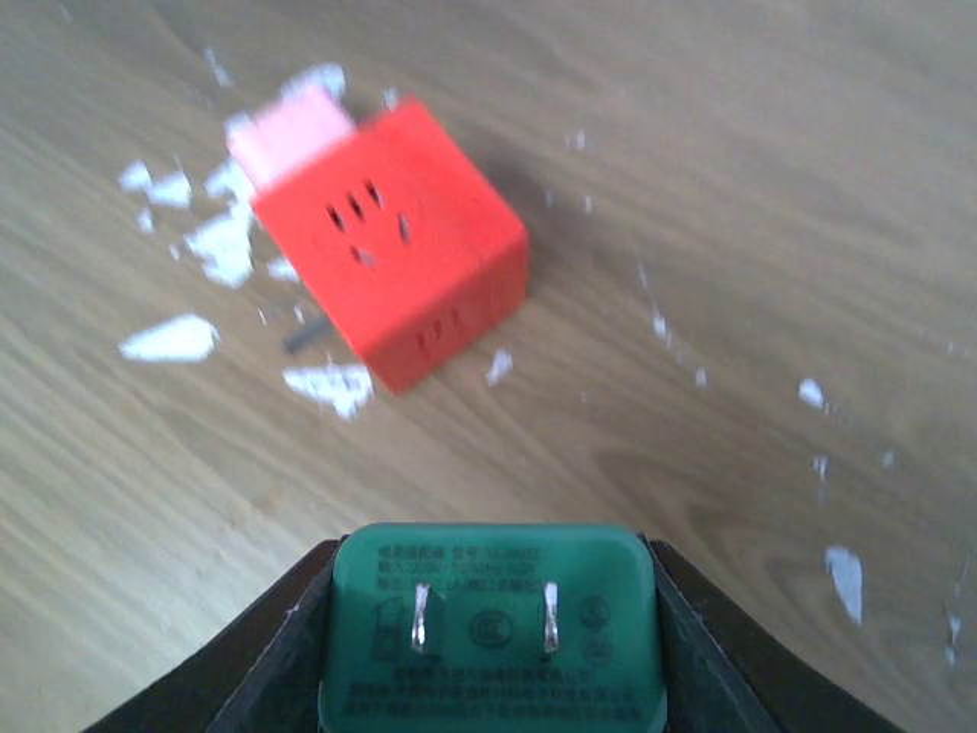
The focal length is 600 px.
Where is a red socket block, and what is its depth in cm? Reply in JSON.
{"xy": [394, 232], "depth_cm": 16.5}
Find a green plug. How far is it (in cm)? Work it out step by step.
Pixel: (469, 626)
Edges: (328, 628), (657, 628)
Size in the image = 657 - 328 = 329 px
Actual size: about 3.8 cm
Distance = focal length * actual size / size in the image = 600 * 3.8 / 329 = 6.9 cm
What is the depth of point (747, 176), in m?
0.23
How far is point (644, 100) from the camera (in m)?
0.24
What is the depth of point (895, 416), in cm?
20.7
